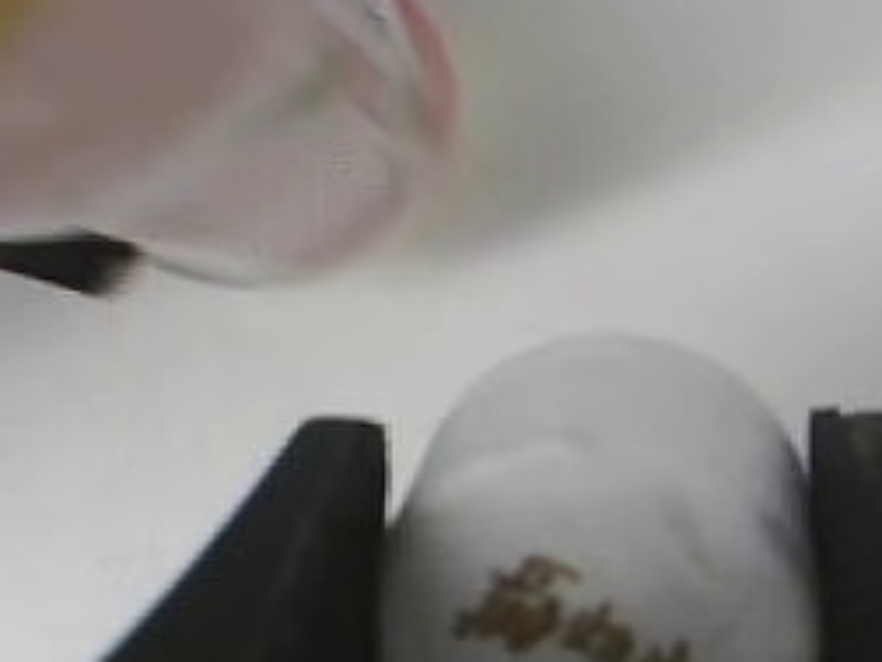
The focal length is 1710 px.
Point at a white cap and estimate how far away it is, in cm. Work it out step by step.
Pixel: (600, 649)
Opposite edges: (386, 584), (813, 584)
Size in pixels = 813 − 386 = 427 px
Physical size ≈ 2.6 cm
Distance = focal length × physical size / size in pixels = 1710 × 2.6 / 427 = 10.4 cm
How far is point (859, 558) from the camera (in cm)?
10.0
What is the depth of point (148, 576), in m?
0.35
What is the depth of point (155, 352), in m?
0.36
